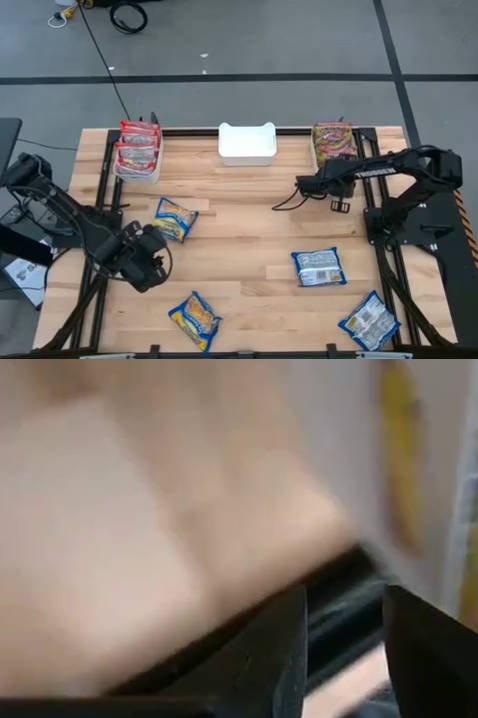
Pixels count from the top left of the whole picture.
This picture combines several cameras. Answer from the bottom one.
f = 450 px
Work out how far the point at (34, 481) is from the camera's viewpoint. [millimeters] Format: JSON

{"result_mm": 126}

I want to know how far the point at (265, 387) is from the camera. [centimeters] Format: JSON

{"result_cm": 13.8}

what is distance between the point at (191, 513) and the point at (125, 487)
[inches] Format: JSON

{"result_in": 1.0}

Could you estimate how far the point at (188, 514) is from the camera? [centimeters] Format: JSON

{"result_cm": 15.3}

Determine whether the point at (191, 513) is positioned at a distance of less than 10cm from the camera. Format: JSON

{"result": false}

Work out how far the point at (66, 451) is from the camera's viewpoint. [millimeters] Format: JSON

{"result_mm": 125}

